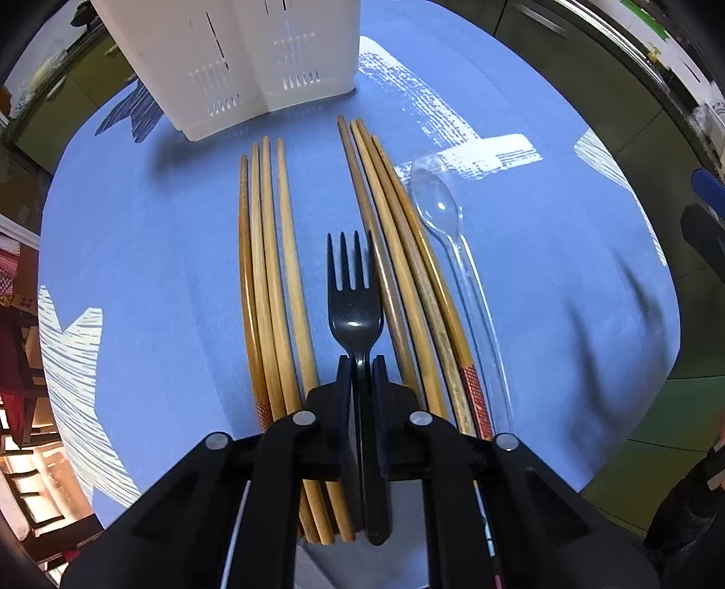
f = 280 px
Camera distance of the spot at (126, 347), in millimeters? Around 128 mm.
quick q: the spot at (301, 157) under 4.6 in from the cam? no
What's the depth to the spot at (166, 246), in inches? The depth is 5.6 in.
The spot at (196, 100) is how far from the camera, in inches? 4.8 in, roughly.
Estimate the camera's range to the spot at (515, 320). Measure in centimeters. It's roughly 13.4 cm from the lens.
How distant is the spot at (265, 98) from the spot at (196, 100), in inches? Straight line: 1.9 in.
